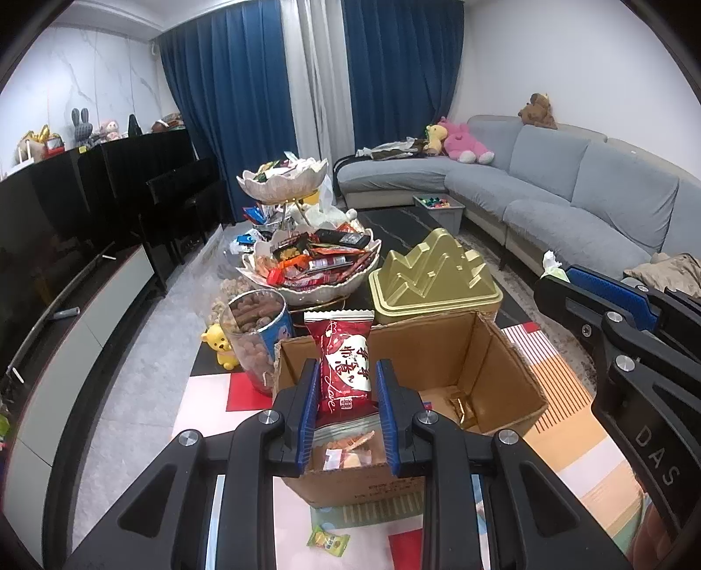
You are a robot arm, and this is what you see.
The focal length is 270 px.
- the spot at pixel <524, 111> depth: 135 cm
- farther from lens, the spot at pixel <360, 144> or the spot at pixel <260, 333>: the spot at pixel <360, 144>
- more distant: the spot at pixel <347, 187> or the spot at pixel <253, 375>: the spot at pixel <347, 187>
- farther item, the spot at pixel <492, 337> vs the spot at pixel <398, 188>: the spot at pixel <398, 188>
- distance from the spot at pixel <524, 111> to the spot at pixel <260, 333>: 232 cm
